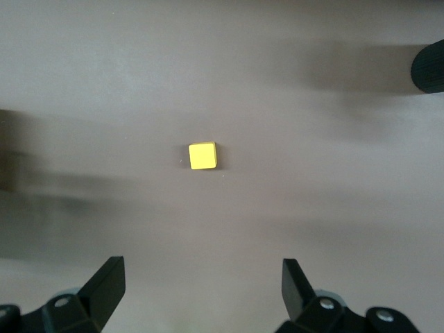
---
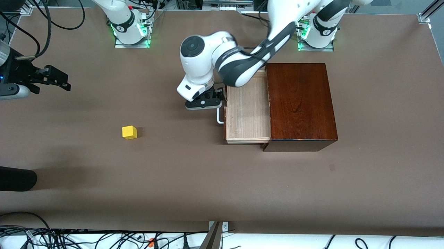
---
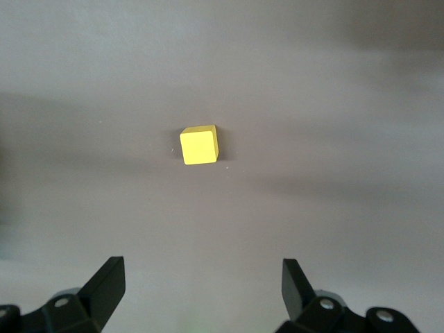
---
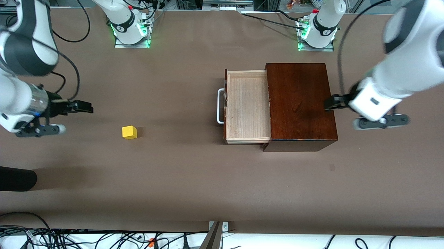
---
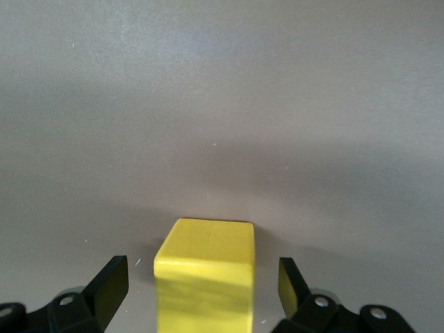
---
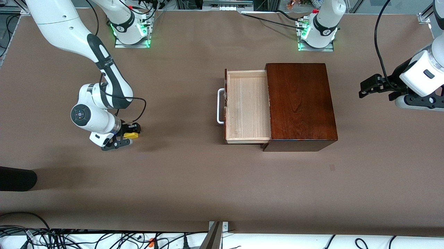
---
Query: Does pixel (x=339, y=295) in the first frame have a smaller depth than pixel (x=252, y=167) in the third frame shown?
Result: No
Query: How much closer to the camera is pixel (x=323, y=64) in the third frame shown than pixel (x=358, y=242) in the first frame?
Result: 212 millimetres
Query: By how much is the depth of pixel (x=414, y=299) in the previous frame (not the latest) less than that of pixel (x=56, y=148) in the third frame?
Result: 301 millimetres
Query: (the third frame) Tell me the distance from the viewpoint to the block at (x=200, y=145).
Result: 404 millimetres
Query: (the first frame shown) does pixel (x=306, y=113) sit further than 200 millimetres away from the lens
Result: Yes
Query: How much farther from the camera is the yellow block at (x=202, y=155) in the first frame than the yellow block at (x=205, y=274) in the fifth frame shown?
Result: 408 millimetres
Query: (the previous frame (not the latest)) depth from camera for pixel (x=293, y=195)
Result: 165 millimetres
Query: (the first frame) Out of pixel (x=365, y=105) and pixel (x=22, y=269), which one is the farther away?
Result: Pixel (x=22, y=269)
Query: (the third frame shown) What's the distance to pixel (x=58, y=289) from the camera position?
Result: 599 millimetres
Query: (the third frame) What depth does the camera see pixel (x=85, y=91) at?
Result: 435 millimetres
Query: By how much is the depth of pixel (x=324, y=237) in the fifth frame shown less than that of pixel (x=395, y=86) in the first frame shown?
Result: 376 millimetres
